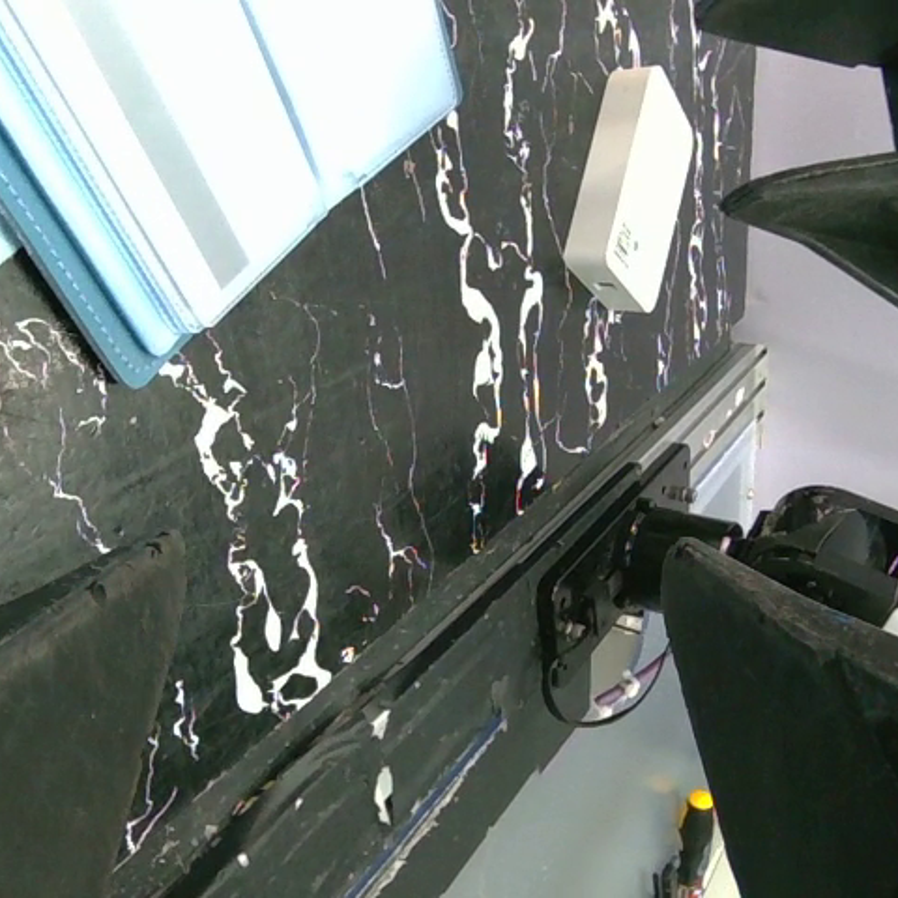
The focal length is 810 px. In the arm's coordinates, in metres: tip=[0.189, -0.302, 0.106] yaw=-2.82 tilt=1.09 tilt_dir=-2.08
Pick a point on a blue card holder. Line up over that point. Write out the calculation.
Blue card holder: at (169, 130)
Spot straight below the gripper: (111, 476)
Error right in the picture ≈ 0.012 m
Error up in the picture ≈ 0.081 m
Picture right, in the arm's axes = (cos(yaw), sin(yaw)) = (cos(-2.82), sin(-2.82)) = (-0.949, -0.316)
Picture up, in the arm's axes = (-sin(yaw), cos(yaw)) = (0.316, -0.949)
Move = error right × picture right + error up × picture up = 0.012 × (-0.949, -0.316) + 0.081 × (0.316, -0.949) = (0.014, -0.081) m
New position = tip + move = (0.189, -0.302) + (0.014, -0.081) = (0.203, -0.383) m
Distance to move = √(0.014² + (-0.081)²) = 0.082 m
Lined up already (within 0.02 m)? 0.082 ≥ 0.02, so no
